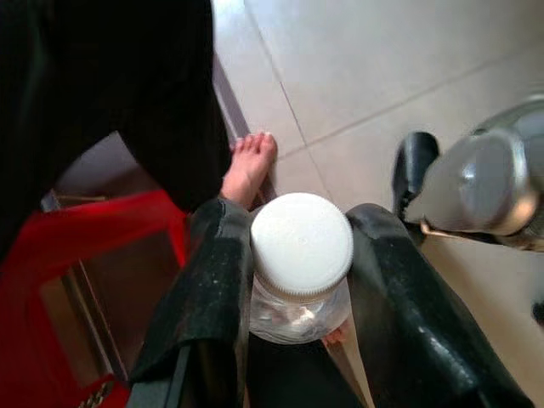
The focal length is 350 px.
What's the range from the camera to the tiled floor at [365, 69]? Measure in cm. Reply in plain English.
Measured from the camera, the tiled floor at [365, 69] is 62.3 cm away.
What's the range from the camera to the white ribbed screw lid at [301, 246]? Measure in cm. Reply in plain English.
Measured from the camera, the white ribbed screw lid at [301, 246] is 8.5 cm away.
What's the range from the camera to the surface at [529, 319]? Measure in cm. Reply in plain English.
Measured from the camera, the surface at [529, 319] is 60.1 cm away.
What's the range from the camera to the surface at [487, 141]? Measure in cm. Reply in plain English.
Measured from the camera, the surface at [487, 141] is 25.1 cm away.
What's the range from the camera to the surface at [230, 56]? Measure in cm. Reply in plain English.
Measured from the camera, the surface at [230, 56] is 67.5 cm away.
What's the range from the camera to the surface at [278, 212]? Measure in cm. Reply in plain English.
Measured from the camera, the surface at [278, 212] is 8.9 cm away.
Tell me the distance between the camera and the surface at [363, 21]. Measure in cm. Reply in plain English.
In this image, the depth of the surface at [363, 21] is roughly 61.9 cm.
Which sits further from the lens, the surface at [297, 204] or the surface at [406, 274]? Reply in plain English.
Comparing the surface at [406, 274] with the surface at [297, 204], the object at greater depth is the surface at [297, 204].
